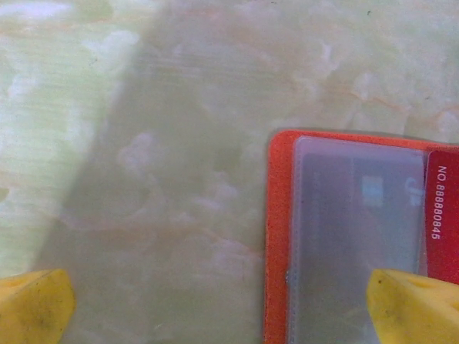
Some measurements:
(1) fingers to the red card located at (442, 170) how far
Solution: 9.2 centimeters
